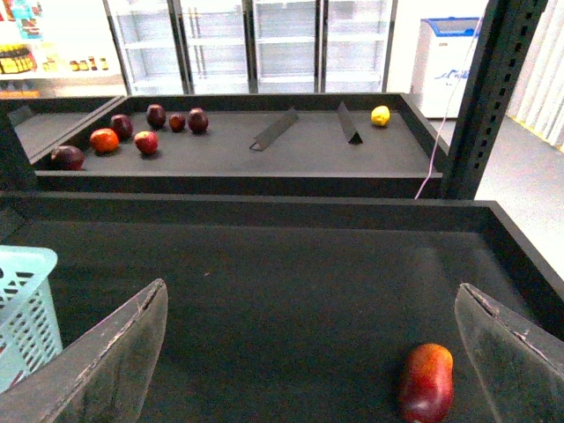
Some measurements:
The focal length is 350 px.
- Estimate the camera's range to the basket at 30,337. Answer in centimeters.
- about 43.1 centimeters
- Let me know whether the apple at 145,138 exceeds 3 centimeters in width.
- yes
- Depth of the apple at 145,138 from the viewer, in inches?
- about 45.0 inches
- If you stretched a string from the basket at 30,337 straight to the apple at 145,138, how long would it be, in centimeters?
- about 83.0 centimeters
